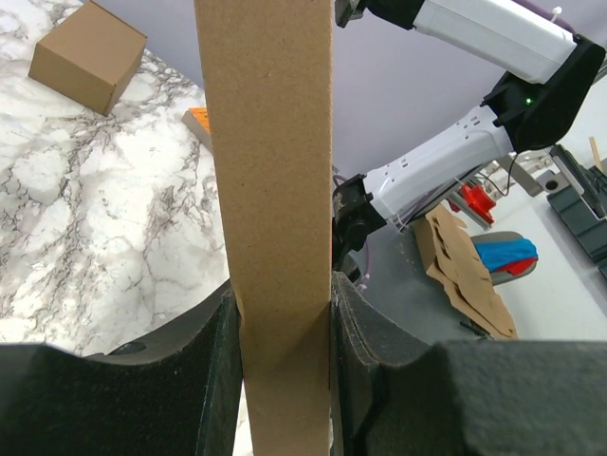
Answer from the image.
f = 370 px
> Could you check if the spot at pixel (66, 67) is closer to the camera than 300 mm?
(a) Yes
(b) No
(b) No
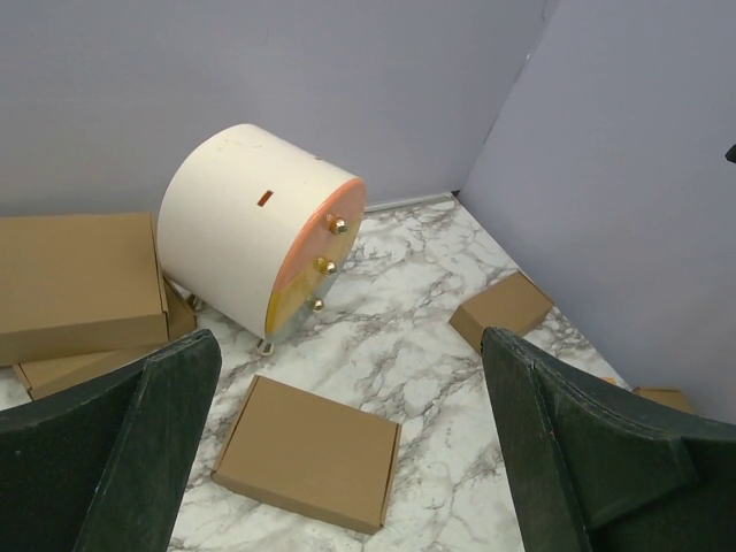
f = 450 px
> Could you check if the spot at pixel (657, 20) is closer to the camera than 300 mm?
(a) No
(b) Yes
(a) No
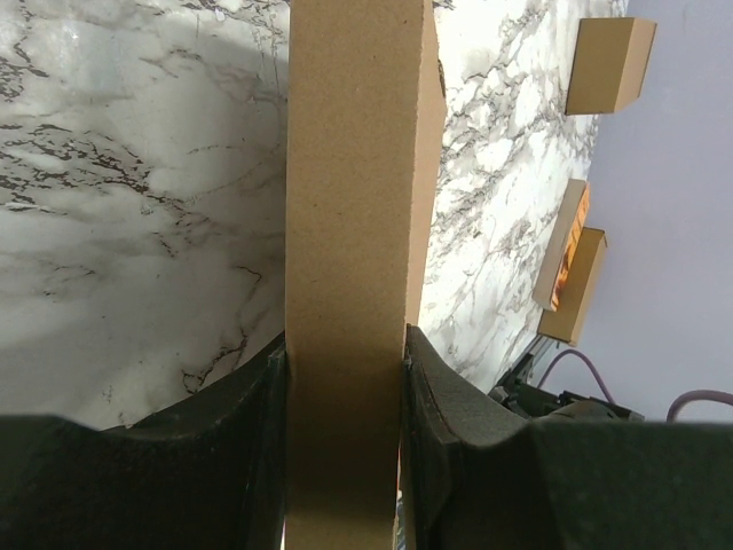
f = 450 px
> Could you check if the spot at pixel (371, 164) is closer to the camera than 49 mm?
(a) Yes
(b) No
(b) No
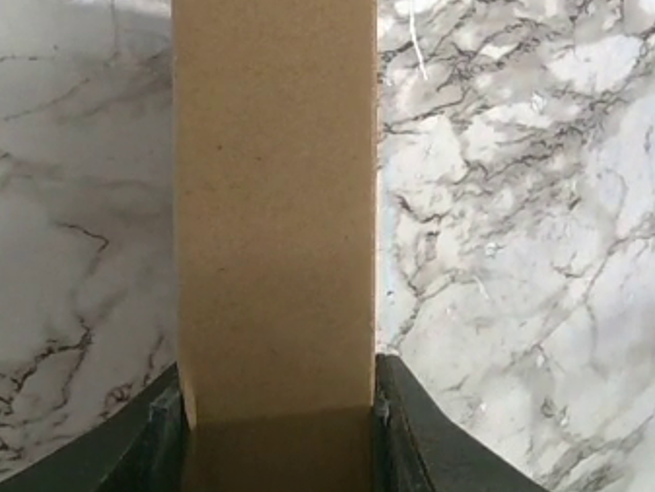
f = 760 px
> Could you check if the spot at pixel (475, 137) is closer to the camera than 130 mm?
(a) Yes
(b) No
(b) No
